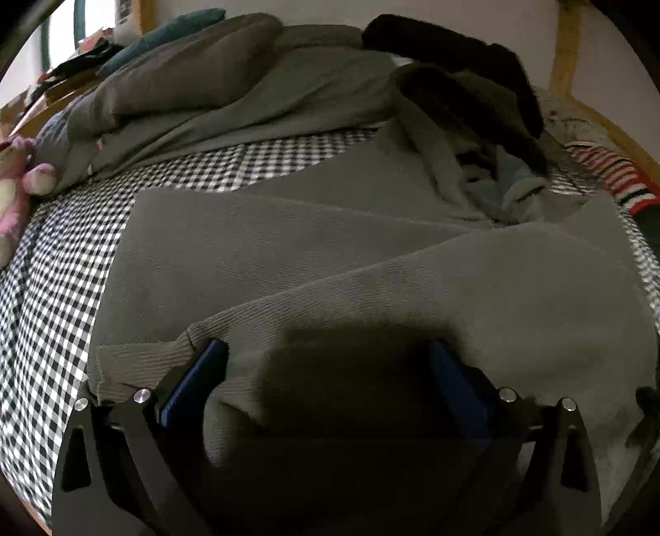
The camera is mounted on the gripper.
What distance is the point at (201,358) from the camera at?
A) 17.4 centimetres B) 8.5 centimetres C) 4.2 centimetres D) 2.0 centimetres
B
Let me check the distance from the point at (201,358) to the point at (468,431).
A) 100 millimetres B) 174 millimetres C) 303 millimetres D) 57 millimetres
A
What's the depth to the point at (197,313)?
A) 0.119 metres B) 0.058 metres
A
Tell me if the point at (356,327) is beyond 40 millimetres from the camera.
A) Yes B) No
A
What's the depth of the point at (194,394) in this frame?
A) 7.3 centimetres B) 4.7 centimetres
A
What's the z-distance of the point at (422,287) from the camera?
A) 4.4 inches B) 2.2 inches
A
